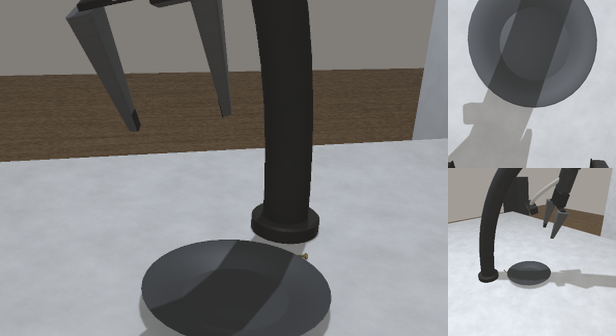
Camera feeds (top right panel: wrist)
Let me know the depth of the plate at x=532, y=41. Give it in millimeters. 299 millimeters
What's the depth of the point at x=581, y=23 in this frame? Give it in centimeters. 29.8 centimeters
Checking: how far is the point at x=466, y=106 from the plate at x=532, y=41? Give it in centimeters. 14.8 centimeters
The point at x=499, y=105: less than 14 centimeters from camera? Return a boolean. False
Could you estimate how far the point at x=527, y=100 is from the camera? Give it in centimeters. 30.3 centimeters
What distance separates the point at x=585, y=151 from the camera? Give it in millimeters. 359 millimeters
